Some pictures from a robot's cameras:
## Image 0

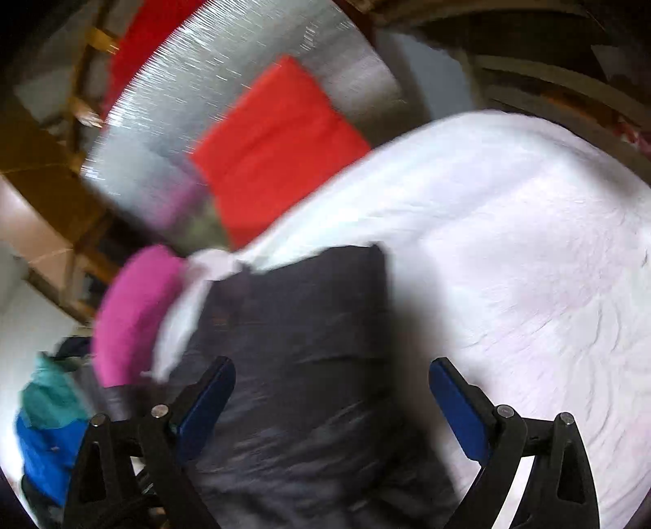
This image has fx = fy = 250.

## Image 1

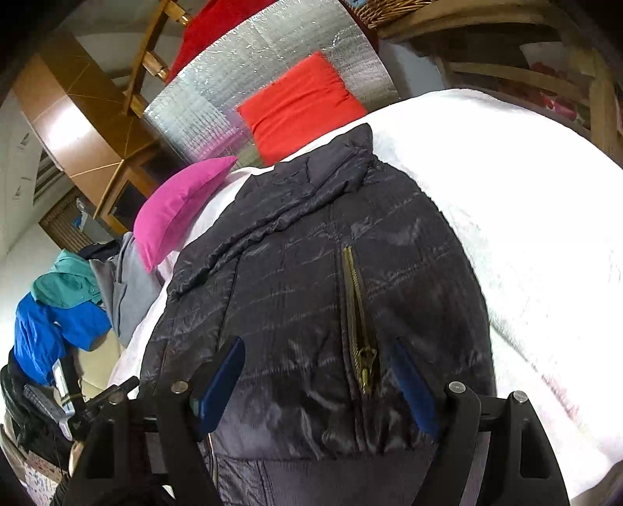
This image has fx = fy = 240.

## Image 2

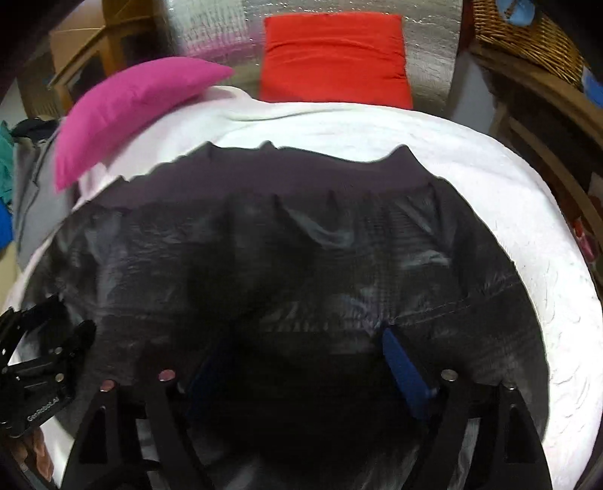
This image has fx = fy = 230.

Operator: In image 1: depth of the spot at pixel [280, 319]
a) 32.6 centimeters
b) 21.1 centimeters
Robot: b
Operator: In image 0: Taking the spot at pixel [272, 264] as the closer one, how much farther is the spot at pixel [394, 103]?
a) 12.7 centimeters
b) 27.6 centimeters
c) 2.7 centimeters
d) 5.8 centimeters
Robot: a
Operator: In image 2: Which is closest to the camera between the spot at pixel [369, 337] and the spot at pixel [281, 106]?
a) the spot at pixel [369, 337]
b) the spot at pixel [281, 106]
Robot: a
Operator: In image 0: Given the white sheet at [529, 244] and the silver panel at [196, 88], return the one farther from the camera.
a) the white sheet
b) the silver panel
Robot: b
